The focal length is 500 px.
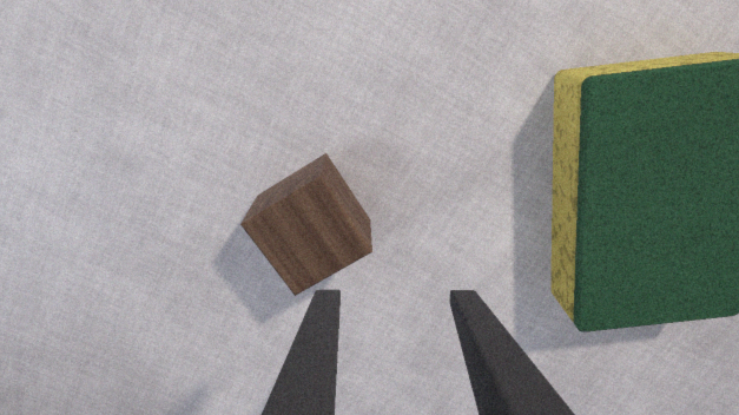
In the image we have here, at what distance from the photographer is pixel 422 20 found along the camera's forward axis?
0.679 feet

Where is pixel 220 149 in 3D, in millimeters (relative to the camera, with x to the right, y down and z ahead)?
(-66, -26, 223)

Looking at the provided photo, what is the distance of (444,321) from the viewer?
0.257m

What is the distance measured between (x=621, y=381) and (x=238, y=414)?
209 millimetres

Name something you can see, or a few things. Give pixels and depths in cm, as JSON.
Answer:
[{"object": "sponge", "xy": [650, 191], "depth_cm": 19.8}, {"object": "cube", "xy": [309, 225], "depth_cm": 19.6}]

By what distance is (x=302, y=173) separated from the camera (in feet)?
0.700

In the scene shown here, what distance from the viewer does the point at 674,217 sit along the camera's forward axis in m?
0.202

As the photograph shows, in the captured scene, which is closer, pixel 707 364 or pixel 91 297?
pixel 91 297

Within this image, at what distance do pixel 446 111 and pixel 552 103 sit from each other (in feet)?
0.152

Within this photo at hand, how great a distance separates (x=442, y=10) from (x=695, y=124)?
0.350ft

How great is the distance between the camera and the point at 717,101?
0.187 meters

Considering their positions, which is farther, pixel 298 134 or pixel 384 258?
pixel 384 258

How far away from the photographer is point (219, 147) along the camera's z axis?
0.223 metres

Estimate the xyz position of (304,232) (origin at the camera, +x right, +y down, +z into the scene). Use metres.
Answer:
(-0.026, 0.010, 0.197)

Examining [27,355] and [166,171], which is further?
[27,355]

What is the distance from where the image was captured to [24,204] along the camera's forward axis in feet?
0.755

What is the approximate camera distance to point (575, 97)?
0.637 feet

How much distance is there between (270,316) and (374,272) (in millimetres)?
58
